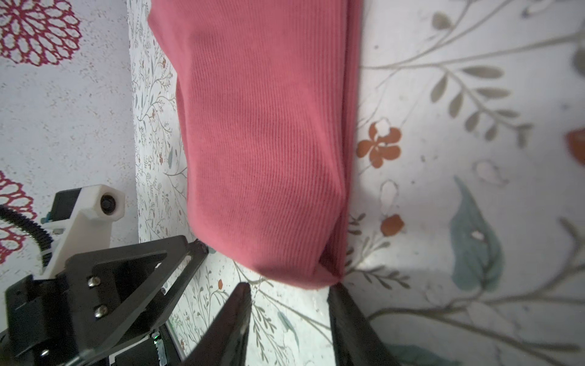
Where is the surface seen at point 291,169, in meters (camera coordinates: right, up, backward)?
(0.000, 0.004, -0.095)

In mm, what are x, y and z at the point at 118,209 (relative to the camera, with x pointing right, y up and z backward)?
(-183, -31, -216)

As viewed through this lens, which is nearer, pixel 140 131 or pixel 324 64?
pixel 324 64

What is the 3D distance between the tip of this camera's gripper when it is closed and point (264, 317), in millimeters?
64

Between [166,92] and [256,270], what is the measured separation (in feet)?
0.896

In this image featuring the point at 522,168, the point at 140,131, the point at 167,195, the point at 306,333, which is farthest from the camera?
the point at 140,131

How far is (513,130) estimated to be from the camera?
0.178 ft

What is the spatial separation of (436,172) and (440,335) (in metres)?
0.051

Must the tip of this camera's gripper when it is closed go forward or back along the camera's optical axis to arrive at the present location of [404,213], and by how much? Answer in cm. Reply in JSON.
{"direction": "back", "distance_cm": 2.0}

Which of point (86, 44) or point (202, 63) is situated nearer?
point (202, 63)

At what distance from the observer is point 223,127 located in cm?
11.4

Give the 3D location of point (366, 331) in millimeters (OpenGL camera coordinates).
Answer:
(24, -46, -65)

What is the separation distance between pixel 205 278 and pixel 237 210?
0.142m

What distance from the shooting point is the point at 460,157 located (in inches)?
2.46

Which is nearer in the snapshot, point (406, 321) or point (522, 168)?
point (522, 168)

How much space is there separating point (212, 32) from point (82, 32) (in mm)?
572

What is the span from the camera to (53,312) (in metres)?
0.137

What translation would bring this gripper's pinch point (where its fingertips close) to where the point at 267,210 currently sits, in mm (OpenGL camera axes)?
(-11, 36, -7)

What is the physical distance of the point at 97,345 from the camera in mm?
130

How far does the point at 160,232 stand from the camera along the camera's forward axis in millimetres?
345

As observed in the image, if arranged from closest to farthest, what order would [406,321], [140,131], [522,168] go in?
[522,168] → [406,321] → [140,131]

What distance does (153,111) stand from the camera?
1.086 ft

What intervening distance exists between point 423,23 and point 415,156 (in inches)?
1.61

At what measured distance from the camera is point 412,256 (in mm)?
73

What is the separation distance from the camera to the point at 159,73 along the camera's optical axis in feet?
0.952

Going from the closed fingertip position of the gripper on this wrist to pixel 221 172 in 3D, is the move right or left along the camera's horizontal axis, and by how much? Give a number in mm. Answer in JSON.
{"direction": "left", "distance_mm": 39}

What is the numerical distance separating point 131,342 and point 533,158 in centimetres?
25.9
